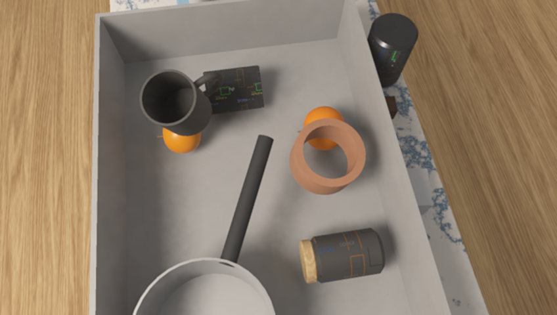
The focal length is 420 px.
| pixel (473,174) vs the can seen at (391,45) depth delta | 865 mm |
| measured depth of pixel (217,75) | 565 mm |
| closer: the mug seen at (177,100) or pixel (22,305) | the mug seen at (177,100) |
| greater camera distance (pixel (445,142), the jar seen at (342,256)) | pixel (445,142) |
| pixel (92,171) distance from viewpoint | 539 mm |
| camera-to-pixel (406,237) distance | 563 mm |
